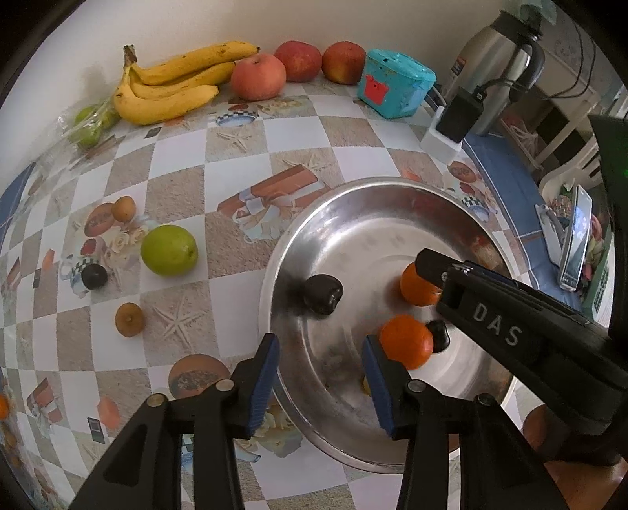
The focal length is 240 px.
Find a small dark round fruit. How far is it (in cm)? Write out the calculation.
Location: (321, 289)
Opposite edges: (311, 310), (331, 276)
Apparent size = sqrt((331 - 311)^2 + (310 - 276)^2) = 39 px
Physical size ≈ 2.7 cm
Depth = focal length * physical size / apparent size = 240 * 2.7 / 39 = 16.6 cm
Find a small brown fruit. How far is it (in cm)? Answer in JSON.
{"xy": [129, 316], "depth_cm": 13.7}
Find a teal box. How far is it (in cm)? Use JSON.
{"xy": [395, 82], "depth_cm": 21.3}
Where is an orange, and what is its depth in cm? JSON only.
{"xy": [406, 340], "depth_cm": 14.2}
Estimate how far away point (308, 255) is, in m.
0.178
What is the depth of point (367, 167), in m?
0.230
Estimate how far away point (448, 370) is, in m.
0.177
